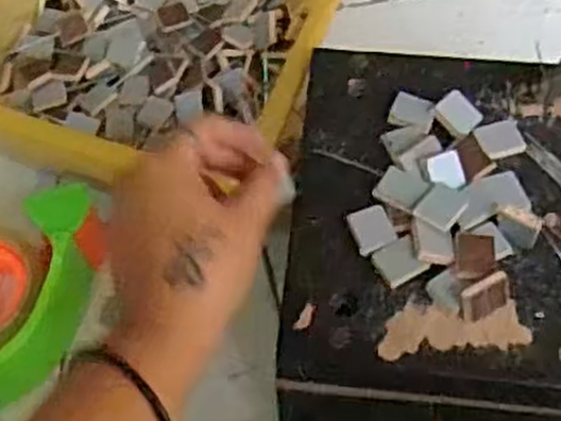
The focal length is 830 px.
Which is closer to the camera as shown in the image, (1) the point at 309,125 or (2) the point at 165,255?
(2) the point at 165,255

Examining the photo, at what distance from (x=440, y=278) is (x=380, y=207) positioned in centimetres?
4.9

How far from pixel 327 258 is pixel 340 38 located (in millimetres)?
303

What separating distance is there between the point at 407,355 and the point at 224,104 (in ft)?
0.825

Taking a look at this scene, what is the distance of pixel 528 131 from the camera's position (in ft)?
1.561

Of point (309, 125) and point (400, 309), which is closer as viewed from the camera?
point (400, 309)

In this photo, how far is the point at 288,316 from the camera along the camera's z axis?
423 millimetres

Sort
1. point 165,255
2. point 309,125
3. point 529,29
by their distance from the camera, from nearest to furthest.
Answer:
point 165,255 < point 309,125 < point 529,29

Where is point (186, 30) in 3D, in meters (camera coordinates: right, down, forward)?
(-0.073, -0.140, 0.631)

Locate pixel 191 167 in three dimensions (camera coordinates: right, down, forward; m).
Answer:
(-0.040, -0.020, 0.373)

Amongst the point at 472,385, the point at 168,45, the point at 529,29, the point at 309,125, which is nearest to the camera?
the point at 472,385

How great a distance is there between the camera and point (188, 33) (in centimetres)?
63.0

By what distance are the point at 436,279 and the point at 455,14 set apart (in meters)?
0.350

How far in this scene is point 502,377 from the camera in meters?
0.411

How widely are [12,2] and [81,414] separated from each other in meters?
0.424

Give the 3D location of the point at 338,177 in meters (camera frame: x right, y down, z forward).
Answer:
(0.032, -0.019, 0.465)

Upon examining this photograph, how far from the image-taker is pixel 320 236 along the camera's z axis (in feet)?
1.452

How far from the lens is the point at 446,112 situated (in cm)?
47.4

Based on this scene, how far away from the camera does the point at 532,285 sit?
0.429 meters

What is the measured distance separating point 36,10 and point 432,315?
417 millimetres

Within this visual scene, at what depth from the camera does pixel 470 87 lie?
0.492 meters

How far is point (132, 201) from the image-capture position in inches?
14.60
